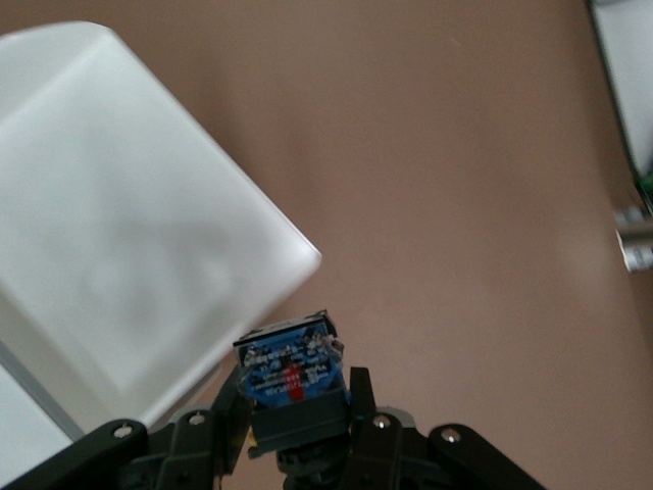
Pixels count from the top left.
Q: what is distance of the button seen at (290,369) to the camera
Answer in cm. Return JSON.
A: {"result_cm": 13.5}
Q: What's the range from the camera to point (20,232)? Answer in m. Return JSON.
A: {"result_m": 0.309}
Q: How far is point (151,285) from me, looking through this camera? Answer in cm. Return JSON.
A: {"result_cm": 31.0}
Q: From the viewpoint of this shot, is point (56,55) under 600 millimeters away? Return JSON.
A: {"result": true}
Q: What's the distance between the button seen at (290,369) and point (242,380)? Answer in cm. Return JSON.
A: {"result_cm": 1.8}
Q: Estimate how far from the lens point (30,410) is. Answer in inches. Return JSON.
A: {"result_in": 10.6}
